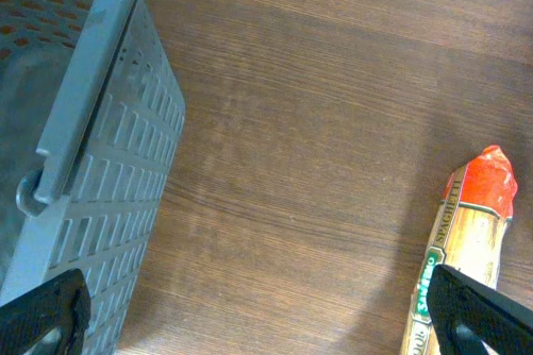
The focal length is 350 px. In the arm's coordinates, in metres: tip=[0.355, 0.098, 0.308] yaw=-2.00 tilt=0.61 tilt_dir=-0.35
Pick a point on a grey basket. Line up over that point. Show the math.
Grey basket: at (69, 168)
Spot straight below the gripper: (274, 233)
Error right in the picture ≈ -0.084 m
Error up in the picture ≈ 0.039 m
Picture right, in the arm's axes = (cos(yaw), sin(yaw)) = (cos(-2.00), sin(-2.00)) = (-0.416, -0.909)
Picture up, in the arm's axes = (-sin(yaw), cos(yaw)) = (0.909, -0.416)
Move = error right * picture right + error up * picture up = -0.084 * (-0.416, -0.909) + 0.039 * (0.909, -0.416) = (0.070, 0.060) m
New position = tip + move = (0.355, 0.098) + (0.070, 0.060) = (0.425, 0.158) m
Distance to move = sqrt(0.070^2 + 0.060^2) = 0.092 m
Lined up before moving (within 0.02 m)? 0.092 >= 0.02, so no
